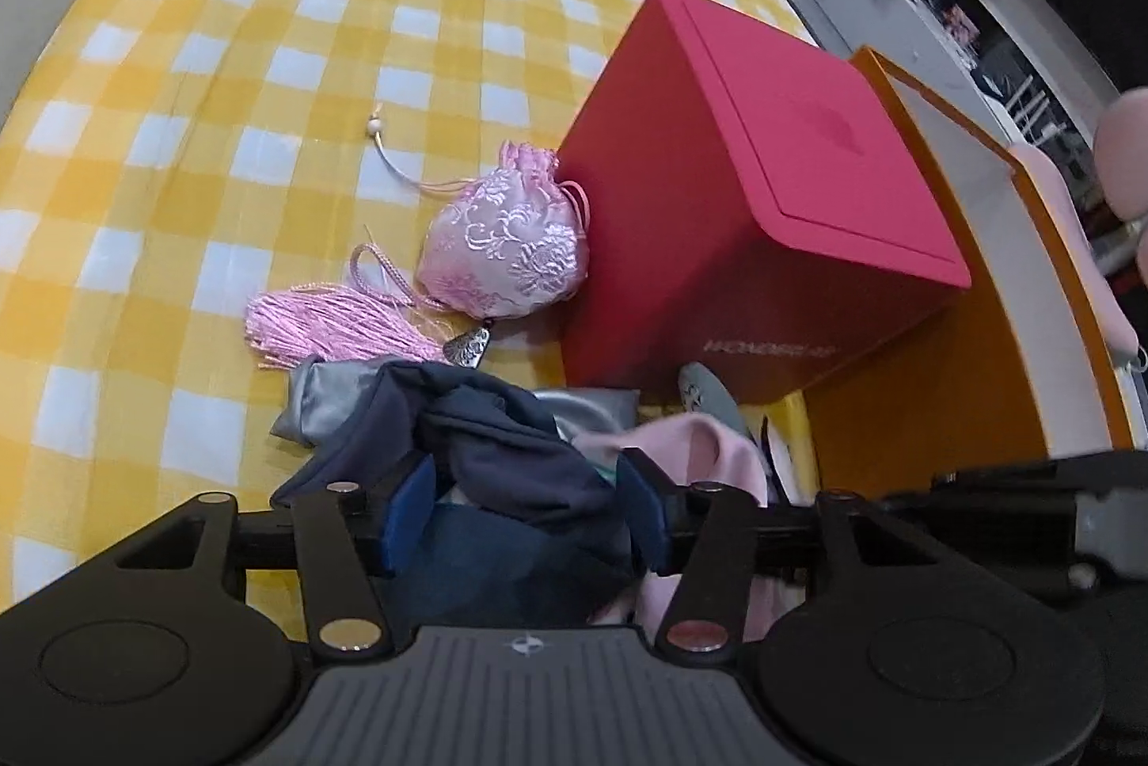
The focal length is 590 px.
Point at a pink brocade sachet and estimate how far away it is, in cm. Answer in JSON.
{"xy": [508, 245], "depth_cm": 20.2}
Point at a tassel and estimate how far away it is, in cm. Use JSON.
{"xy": [334, 333], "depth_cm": 20.0}
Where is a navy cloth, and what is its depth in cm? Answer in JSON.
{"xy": [515, 436], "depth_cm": 15.3}
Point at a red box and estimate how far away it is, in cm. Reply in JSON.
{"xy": [761, 206], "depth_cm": 13.6}
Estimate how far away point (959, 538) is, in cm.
12.2
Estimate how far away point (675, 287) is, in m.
0.163
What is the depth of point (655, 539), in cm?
9.8
